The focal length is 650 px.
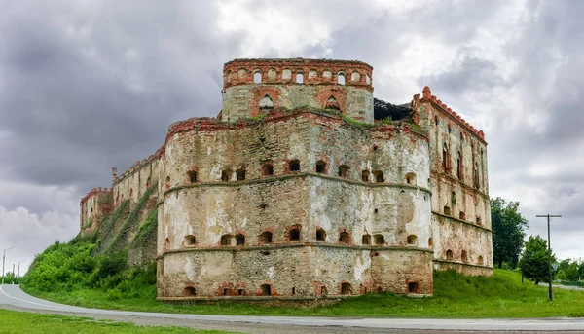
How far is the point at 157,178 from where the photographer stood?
2115 inches

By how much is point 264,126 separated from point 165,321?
47.1 ft

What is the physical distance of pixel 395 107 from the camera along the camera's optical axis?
44.3 m

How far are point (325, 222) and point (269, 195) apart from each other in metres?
3.35

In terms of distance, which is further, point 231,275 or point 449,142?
point 449,142

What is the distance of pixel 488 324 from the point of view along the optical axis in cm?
1980

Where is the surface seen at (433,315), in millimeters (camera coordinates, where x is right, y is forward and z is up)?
(5638, 25750, -5929)

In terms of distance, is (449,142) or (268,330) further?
(449,142)

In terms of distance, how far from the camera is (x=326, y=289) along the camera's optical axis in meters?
31.9

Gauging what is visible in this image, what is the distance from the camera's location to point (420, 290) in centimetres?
3459

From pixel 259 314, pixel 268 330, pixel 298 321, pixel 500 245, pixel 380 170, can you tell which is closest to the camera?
pixel 268 330

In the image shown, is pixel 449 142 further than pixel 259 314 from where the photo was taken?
Yes

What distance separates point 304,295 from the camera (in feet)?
103

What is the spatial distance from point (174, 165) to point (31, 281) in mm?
22836

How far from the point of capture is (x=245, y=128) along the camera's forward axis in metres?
35.7

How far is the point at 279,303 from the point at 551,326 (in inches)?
617

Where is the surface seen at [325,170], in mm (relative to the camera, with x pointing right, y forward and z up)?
(1746, 33625, -202)

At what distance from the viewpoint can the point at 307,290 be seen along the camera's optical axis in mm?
31328

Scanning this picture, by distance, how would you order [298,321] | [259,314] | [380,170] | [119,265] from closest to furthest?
[298,321] → [259,314] → [380,170] → [119,265]

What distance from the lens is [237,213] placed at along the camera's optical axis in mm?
34562

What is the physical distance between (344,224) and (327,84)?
1051 centimetres

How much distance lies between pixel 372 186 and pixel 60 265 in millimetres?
29548

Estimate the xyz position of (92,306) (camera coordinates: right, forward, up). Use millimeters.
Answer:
(-10627, 34531, -7431)
